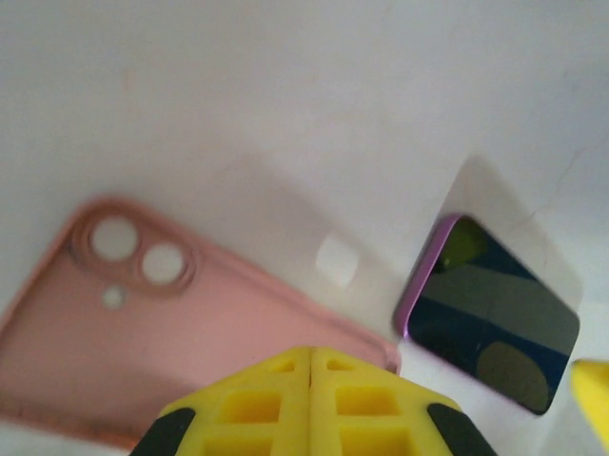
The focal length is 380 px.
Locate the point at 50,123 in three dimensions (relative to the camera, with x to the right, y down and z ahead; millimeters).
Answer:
(-79, -33, 115)

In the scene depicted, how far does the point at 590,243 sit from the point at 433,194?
0.155 metres

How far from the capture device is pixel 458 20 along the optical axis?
0.624 ft

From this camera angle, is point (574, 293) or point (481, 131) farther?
point (574, 293)

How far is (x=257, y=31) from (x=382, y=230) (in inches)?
3.93

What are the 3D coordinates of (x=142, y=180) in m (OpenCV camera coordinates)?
(-0.056, -0.016, 0.128)

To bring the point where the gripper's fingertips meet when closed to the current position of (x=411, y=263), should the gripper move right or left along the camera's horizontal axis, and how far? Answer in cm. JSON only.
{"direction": "right", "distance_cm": 5.1}

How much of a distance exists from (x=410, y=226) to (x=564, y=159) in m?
0.136

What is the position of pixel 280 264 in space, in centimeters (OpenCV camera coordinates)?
(-1.0, 1.5, 15.4)

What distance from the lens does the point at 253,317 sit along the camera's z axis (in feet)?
0.479

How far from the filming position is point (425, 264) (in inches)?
7.28

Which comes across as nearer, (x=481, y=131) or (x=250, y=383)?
(x=250, y=383)

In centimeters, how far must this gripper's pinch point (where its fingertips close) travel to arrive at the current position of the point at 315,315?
6.5

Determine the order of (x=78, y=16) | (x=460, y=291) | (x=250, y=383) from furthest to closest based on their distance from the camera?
1. (x=460, y=291)
2. (x=78, y=16)
3. (x=250, y=383)

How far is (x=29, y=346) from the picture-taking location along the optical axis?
112 mm

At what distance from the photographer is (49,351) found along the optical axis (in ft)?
0.377

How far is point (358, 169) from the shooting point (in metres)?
0.168

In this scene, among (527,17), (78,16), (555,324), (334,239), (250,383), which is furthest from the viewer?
(555,324)

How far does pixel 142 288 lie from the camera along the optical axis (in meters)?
0.127

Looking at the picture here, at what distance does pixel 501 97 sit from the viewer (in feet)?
0.685

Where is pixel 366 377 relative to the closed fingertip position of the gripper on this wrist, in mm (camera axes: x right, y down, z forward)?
(11, -5, -20)

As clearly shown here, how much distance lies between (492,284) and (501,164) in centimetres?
6.8

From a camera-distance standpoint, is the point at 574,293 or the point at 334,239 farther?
the point at 574,293

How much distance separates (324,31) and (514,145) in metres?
0.133

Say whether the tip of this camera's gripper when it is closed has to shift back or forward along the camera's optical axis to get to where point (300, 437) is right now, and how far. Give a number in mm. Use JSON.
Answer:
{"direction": "back", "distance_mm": 38}

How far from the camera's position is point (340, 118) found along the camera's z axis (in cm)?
16.2

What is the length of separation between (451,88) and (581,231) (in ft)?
0.494
